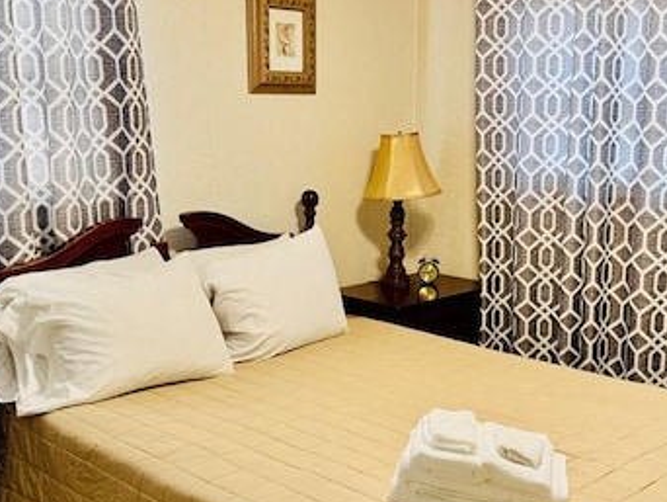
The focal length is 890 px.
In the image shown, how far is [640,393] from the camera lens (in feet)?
8.75

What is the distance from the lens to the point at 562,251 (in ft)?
12.4

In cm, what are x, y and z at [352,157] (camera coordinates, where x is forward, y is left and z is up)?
(412, -9, 43)

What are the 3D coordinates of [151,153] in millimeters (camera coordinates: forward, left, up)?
(3217, 651, 348)

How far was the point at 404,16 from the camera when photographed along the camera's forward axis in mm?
4262

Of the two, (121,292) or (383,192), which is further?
(383,192)

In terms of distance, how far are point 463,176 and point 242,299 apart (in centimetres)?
156

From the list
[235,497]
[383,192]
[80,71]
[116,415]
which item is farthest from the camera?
[383,192]

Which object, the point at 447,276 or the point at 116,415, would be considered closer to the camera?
the point at 116,415

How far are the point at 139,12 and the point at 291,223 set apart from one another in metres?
1.10

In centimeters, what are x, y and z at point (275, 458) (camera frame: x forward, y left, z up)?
(222, 14, -52)

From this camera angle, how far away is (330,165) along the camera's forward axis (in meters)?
4.03

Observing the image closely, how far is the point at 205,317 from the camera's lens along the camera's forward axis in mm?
2889

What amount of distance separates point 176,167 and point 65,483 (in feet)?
4.60

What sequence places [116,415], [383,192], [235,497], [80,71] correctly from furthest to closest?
[383,192]
[80,71]
[116,415]
[235,497]

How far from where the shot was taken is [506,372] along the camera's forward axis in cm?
292

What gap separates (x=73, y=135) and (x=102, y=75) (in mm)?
235

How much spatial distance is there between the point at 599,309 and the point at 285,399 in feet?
5.41

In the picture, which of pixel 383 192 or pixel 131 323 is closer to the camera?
pixel 131 323

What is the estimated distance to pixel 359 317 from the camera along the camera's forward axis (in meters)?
3.74

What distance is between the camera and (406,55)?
170 inches

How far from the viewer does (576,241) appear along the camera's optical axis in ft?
12.3

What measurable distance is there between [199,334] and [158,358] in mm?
174
